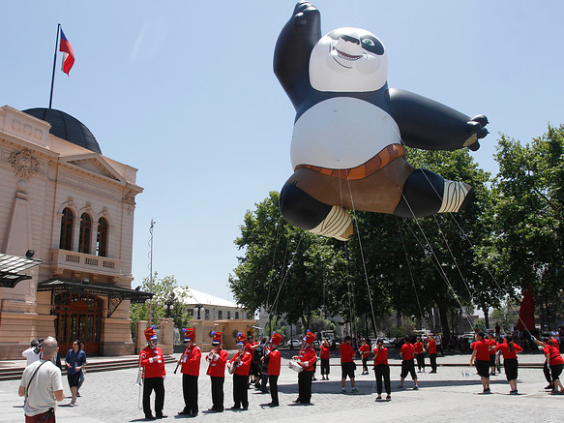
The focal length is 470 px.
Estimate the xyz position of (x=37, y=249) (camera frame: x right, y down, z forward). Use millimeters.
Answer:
(-12532, 1932, 23762)

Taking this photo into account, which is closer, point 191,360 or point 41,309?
point 191,360

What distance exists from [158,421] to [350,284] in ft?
80.1

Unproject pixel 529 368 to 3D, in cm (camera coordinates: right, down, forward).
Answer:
(946, 599, 1802)

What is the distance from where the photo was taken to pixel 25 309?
22.3m

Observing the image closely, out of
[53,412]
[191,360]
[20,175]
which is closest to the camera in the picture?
[53,412]

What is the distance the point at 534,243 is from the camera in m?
25.6

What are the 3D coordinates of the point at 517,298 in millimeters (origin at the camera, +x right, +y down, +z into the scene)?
(14934, 5532, 29954)

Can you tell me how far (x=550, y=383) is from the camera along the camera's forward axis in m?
11.3

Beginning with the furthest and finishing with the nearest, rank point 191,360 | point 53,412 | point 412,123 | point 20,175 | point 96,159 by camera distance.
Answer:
point 96,159 > point 20,175 > point 412,123 > point 191,360 > point 53,412

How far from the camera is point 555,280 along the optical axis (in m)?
25.8

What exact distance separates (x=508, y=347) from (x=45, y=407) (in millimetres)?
10830

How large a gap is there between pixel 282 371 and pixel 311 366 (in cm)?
1098

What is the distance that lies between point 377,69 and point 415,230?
1815cm

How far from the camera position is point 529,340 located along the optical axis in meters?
27.6

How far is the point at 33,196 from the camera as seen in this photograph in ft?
78.7

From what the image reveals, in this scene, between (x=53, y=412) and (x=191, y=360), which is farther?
(x=191, y=360)

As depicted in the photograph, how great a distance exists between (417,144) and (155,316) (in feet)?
157

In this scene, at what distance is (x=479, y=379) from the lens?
14919mm

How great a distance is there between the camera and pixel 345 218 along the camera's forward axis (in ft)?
39.3

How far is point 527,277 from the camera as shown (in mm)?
25931

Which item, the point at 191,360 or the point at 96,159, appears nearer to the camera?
the point at 191,360

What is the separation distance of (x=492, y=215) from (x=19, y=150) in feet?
89.8
